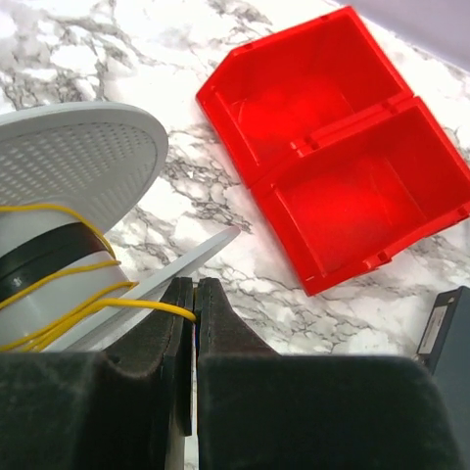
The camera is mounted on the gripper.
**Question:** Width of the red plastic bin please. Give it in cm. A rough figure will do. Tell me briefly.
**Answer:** Something like 18 cm.

